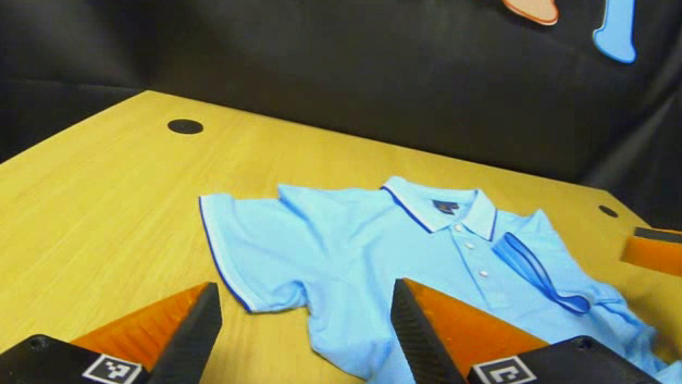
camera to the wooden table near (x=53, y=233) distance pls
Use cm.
20.8 centimetres

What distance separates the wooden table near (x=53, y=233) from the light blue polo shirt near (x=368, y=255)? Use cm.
27.6 centimetres

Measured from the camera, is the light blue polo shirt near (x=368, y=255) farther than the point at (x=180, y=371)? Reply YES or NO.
YES

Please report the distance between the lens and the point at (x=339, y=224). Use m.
0.354 metres

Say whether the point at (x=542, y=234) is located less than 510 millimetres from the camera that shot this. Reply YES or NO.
YES

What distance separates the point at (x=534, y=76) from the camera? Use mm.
555 millimetres

